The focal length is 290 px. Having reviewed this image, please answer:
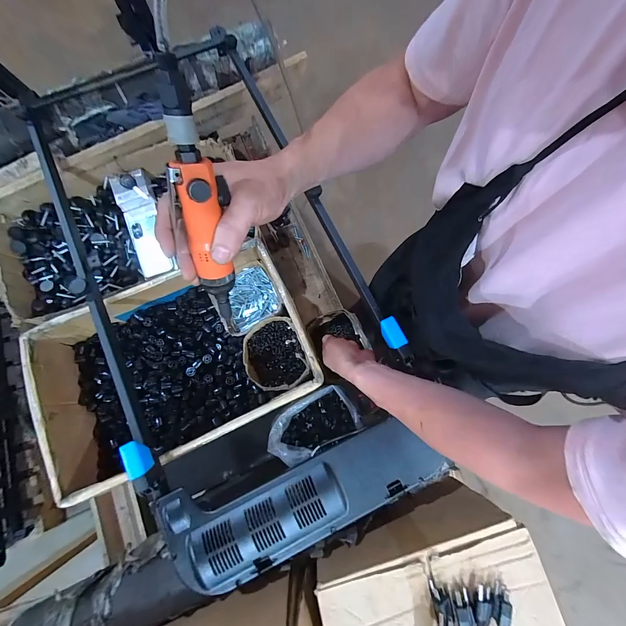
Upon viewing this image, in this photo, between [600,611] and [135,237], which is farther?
[600,611]

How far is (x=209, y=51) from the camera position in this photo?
0.72 m

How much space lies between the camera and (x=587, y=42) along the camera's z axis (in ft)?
0.59

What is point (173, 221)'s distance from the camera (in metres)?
0.28

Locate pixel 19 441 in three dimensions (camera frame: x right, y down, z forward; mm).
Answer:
(-1229, 538, 1207)

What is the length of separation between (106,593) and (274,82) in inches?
45.62

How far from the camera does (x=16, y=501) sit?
46.45 inches

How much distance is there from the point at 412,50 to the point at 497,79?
0.326ft

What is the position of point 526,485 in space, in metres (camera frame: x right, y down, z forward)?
(0.219, 0.178, 0.297)

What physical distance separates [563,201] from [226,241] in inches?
11.15

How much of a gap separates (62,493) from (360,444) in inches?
20.78

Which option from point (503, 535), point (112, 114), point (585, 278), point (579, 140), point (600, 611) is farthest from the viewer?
point (600, 611)

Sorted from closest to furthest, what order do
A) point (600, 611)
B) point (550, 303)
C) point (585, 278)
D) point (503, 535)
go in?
point (585, 278) < point (550, 303) < point (503, 535) < point (600, 611)

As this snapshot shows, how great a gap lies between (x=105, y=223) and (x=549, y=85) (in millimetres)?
921

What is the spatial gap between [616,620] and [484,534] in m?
1.58

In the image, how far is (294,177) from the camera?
1.053 ft

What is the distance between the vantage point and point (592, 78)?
0.18 m

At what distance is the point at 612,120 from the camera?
7.12 inches

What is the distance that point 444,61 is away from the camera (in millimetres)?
276

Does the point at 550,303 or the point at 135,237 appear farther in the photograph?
the point at 135,237

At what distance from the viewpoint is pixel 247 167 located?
0.30 metres

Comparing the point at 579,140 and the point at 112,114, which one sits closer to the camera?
the point at 579,140

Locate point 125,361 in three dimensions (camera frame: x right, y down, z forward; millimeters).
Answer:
(-446, 115, 686)
